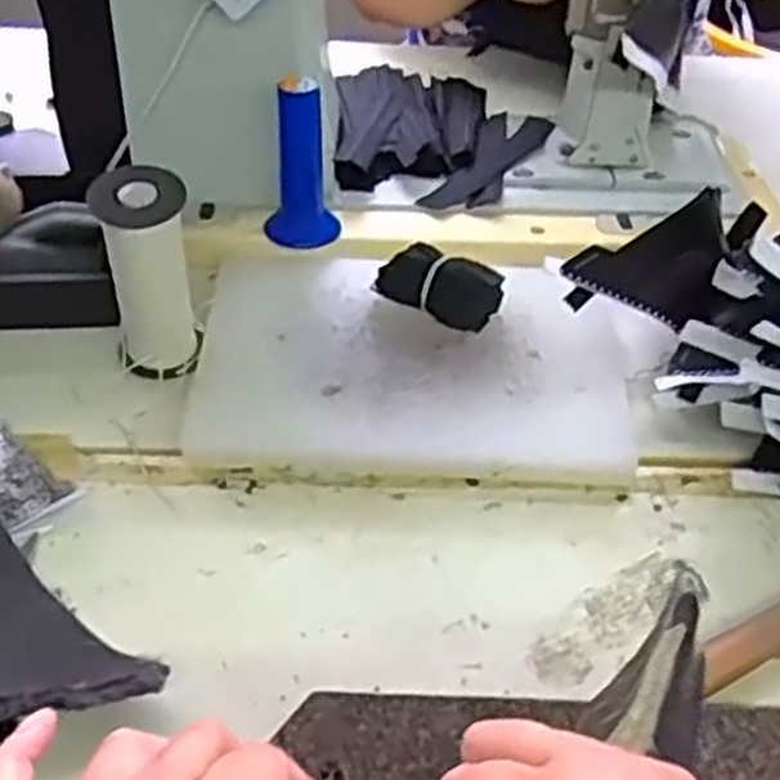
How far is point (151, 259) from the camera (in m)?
0.655
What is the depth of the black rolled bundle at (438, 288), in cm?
73.9
